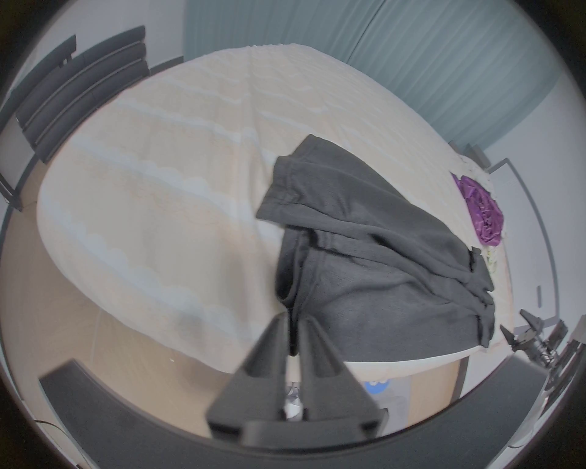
further back: the surface at (248, 119) or the surface at (322, 227) - The surface at (248, 119)
the surface at (262, 238)/the surface at (428, 249) closer to camera - The surface at (262, 238)
the surface at (388, 355) camera distance - 11 cm
depth at the surface at (216, 215) - 11 cm
the surface at (160, 165) range from camera - 11 cm
